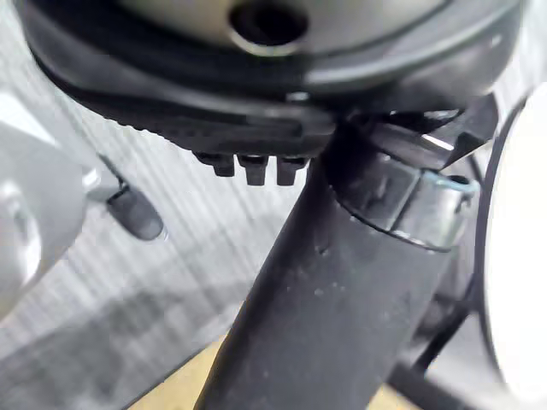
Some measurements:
distance the surface at (140, 306) and the surface at (305, 293)
Roughly is fine.
Around 626 mm.
Looking at this photo, what's the depth of the surface at (278, 260)? Roughly is fine.
63 mm from the camera.
Is the surface at (213, 310) in front of the surface at (305, 293), as seen from the camera?
No.
Need the closer of the surface at (270, 330) and the surface at (8, 365) to the camera.
The surface at (270, 330) is the nearer one.
The surface at (431, 250) or the surface at (140, 306), which one's closer?
Looks like the surface at (431, 250).
What distance separates the surface at (270, 330) from the surface at (278, 260)? Roughly is fine.
Around 17 mm, point to point.
